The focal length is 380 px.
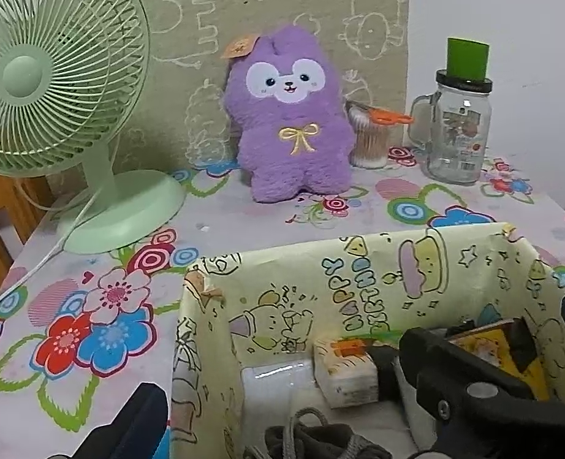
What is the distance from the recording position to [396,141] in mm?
506

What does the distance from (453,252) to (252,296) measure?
4.65 inches

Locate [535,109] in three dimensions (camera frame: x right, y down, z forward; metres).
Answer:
(0.443, -0.234, 0.541)

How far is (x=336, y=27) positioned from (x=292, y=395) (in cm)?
45.5

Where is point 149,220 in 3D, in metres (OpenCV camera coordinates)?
(-0.149, -0.013, 0.406)

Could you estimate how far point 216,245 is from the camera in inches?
14.63

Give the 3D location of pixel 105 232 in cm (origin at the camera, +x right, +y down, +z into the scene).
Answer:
(-19.4, -0.2, 38.4)

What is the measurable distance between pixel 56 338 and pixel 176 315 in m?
0.117

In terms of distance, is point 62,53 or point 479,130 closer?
point 62,53

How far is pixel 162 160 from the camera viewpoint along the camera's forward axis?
20.92 inches

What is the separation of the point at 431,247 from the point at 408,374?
0.362 feet

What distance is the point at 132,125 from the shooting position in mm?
495

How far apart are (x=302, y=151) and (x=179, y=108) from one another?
204mm

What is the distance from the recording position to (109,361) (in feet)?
0.844

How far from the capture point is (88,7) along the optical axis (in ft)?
0.771

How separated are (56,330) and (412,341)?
12.25 inches

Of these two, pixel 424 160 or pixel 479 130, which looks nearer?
pixel 479 130

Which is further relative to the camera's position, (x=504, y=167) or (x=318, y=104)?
(x=504, y=167)

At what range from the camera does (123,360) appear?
258 millimetres

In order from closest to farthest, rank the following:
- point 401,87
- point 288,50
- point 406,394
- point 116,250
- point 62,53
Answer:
point 406,394, point 62,53, point 116,250, point 288,50, point 401,87

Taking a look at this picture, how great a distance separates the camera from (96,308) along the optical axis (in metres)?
0.308

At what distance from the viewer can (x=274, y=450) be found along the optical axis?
12.0 centimetres

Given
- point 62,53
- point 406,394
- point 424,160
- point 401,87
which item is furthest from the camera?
point 401,87
